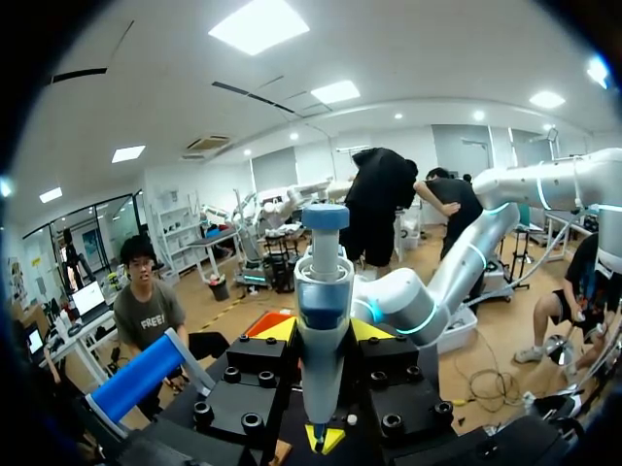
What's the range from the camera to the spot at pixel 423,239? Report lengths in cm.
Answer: Approximately 369.1 centimeters.
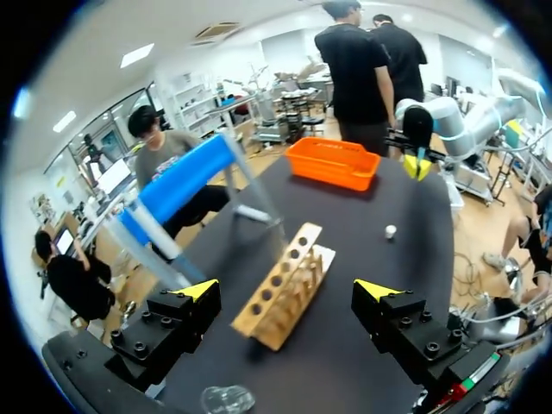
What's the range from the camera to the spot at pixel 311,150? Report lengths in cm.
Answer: Approximately 67.6 centimeters.
